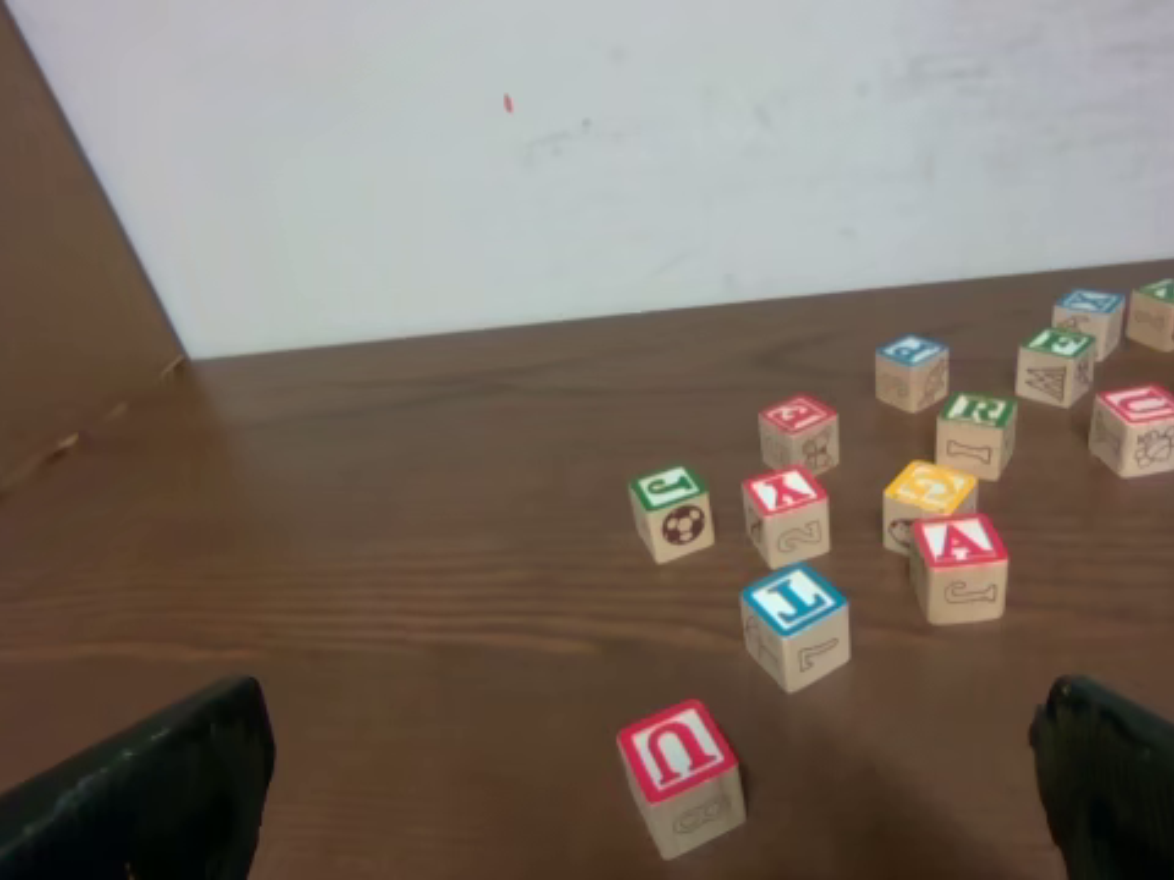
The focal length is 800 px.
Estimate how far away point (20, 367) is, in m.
0.566
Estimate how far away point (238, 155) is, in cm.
61.0
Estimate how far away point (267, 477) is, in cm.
50.2
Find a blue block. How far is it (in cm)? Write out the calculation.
Position in the image: (796, 624)
Edges: (768, 577), (826, 673)
Size in the image = sqrt((826 - 768)^2 + (673 - 577)^2) = 112 px
Real size: about 4.1 cm
Distance from the camera = focal length * real size / size in the image = 800 * 4.1 / 112 = 29.3 cm
